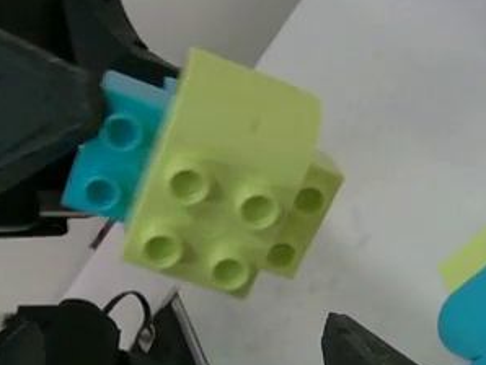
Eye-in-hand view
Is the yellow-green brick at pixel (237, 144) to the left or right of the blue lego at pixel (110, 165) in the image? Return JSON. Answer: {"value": "right"}
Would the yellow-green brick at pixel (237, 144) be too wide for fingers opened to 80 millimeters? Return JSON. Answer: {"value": false}
